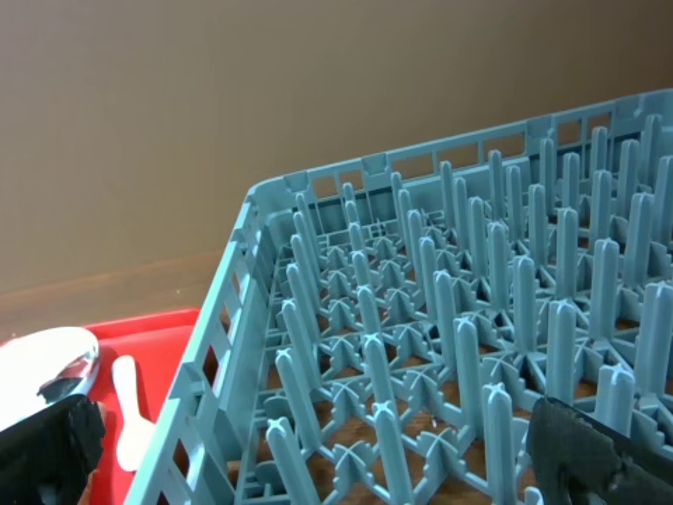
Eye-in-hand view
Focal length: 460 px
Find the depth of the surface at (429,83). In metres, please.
Depth: 0.553 m.
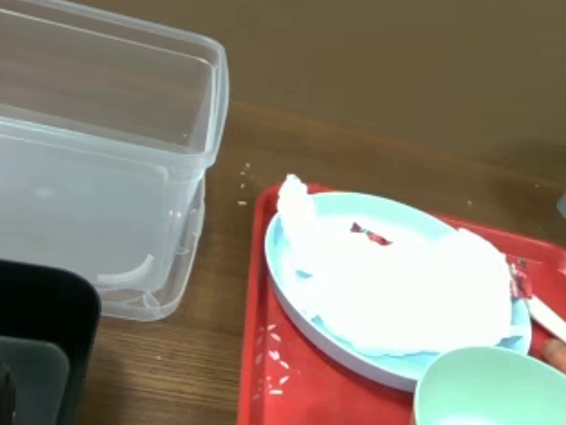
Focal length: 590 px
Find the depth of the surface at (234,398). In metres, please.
Depth: 0.306 m.
